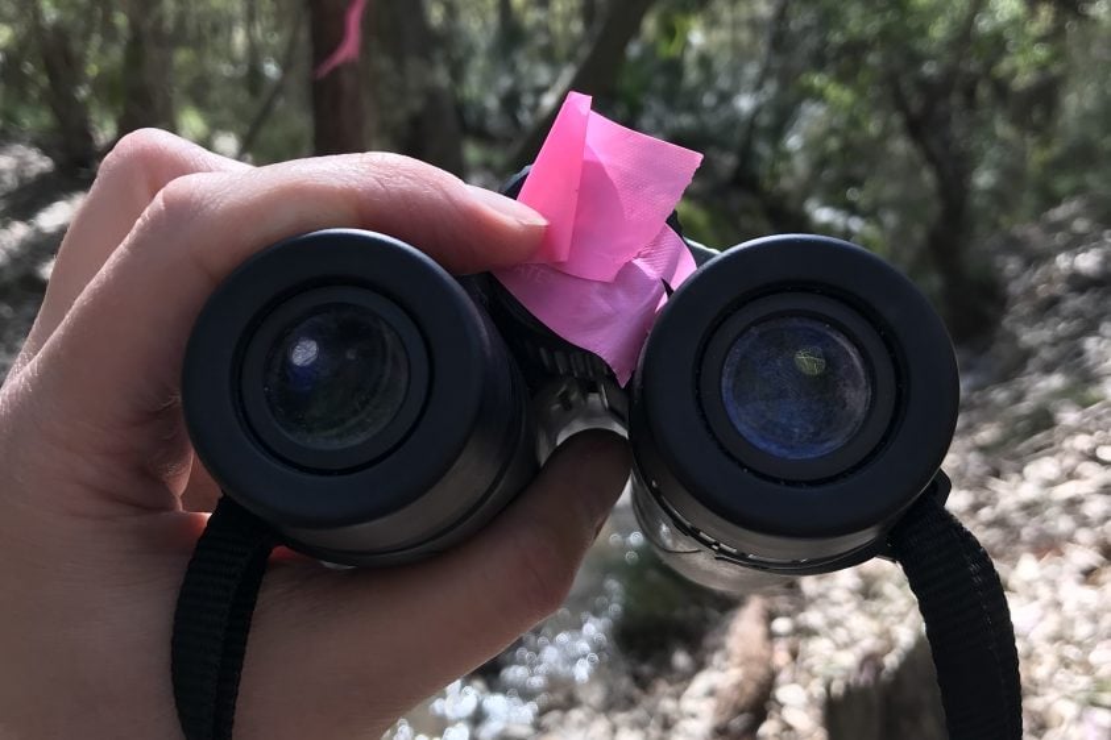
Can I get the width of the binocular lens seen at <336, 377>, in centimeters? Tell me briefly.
Somewhere near 2.0 centimetres.

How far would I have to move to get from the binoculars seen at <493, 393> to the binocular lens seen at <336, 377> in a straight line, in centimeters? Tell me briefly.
About 2.1 centimetres, straight-line.

